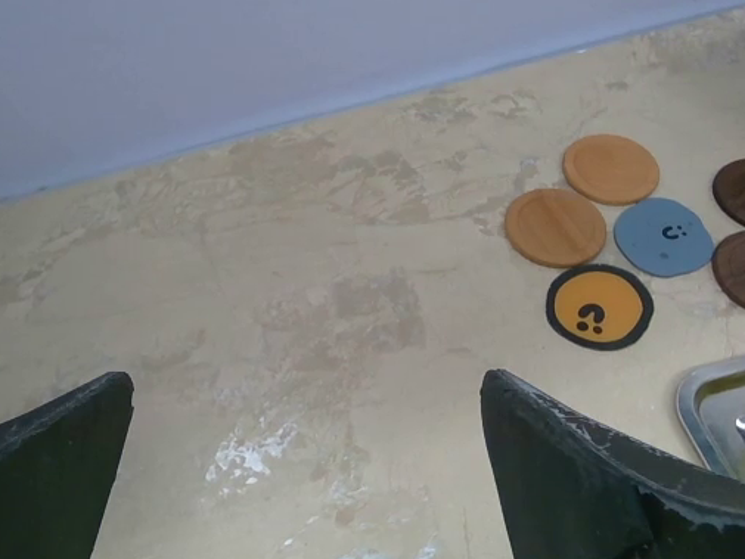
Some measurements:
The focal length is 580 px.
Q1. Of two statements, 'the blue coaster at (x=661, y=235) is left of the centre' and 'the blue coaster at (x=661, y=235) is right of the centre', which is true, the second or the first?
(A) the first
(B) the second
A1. B

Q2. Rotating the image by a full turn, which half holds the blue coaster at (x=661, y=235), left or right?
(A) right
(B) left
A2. A

